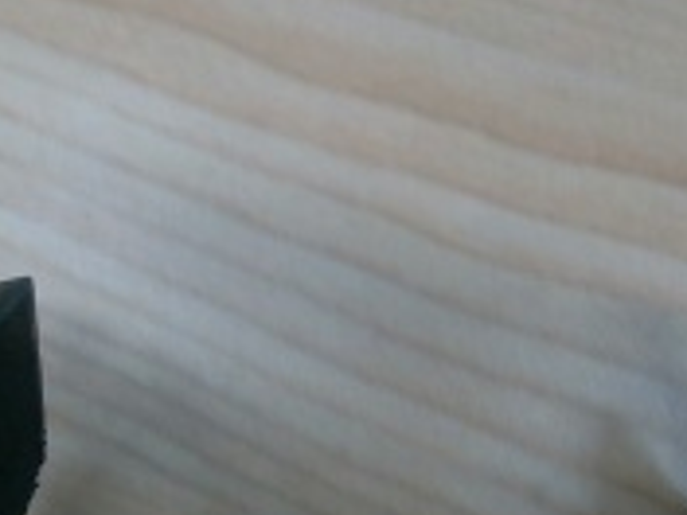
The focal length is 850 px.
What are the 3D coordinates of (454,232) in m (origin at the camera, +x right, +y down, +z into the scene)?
(0.016, -0.004, 0.126)

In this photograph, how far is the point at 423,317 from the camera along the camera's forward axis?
0.12 metres

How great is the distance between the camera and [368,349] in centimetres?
11.6

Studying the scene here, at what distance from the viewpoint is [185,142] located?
0.431 feet

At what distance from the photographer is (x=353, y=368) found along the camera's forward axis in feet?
0.38

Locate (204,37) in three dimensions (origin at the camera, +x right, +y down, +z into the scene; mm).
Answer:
(-23, -37, 143)

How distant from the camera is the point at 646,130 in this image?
137 millimetres

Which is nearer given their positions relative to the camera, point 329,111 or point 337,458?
point 337,458

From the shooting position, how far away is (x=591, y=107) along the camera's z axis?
0.14 meters

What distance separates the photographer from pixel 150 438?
10.8 centimetres

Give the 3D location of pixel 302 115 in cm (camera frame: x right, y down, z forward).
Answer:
(-0.7, -2.2, 13.5)

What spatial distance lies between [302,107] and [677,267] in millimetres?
61

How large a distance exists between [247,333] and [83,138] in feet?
0.14

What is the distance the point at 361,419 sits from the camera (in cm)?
11.1

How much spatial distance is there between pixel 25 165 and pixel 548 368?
8.3 centimetres

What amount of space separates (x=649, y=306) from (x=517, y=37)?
52 millimetres

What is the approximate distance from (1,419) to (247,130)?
66 mm

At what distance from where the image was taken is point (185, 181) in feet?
0.42

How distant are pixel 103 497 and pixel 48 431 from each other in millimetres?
12

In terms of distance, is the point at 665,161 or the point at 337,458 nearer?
the point at 337,458
